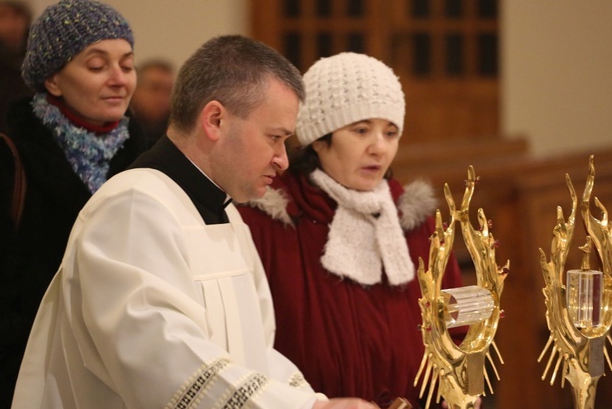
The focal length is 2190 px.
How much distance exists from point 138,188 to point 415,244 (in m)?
1.48

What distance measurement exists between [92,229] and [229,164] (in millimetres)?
378

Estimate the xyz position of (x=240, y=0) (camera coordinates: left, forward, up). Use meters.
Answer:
(0.60, 19.84, 1.85)

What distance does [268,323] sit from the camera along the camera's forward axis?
4575 millimetres

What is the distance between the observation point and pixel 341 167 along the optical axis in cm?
525

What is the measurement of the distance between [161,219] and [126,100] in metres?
1.36

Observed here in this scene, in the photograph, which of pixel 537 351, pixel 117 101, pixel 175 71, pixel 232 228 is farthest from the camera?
pixel 175 71

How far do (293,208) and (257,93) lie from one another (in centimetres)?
115

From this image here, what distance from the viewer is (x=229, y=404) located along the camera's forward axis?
12.4 feet

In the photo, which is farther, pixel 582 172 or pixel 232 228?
pixel 582 172

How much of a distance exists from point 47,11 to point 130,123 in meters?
0.37

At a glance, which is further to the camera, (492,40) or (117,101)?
(492,40)

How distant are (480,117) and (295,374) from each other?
52.5ft

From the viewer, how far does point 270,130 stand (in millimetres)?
4167

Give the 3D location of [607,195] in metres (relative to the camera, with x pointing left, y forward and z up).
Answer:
(-1.58, 11.46, 0.05)

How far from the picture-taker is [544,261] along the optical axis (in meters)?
4.00

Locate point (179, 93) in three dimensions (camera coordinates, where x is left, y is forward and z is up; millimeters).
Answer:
(248, 4276, 217)

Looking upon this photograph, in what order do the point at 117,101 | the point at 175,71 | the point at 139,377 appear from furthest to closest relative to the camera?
1. the point at 175,71
2. the point at 117,101
3. the point at 139,377

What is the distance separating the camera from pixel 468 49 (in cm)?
2028

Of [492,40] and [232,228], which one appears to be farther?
[492,40]

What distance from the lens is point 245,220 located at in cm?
523

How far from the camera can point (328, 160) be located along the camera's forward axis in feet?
17.5

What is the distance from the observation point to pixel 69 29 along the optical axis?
5.21 metres
